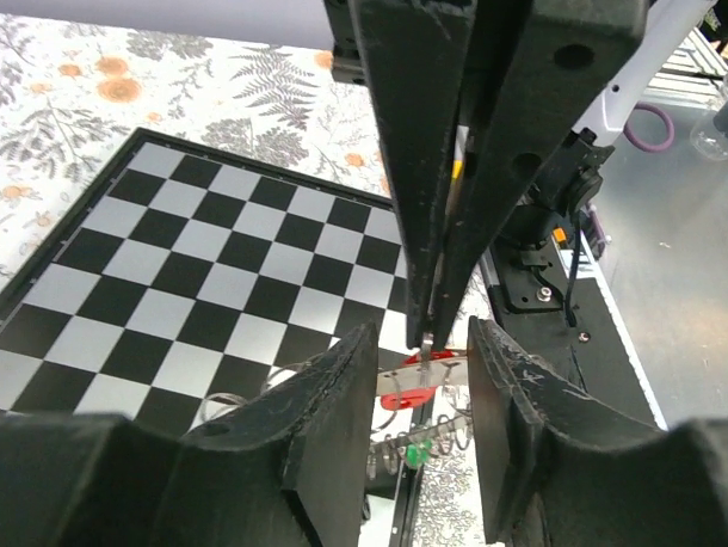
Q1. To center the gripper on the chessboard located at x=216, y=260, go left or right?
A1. Left

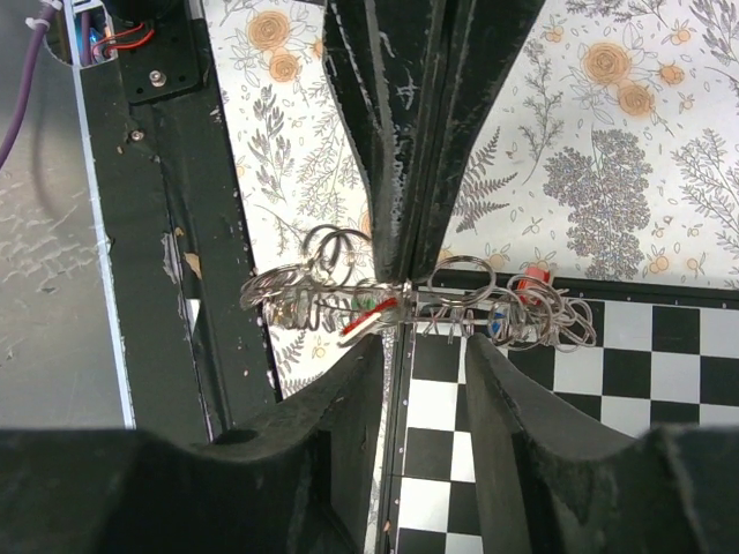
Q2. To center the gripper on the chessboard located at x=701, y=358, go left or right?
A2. Right

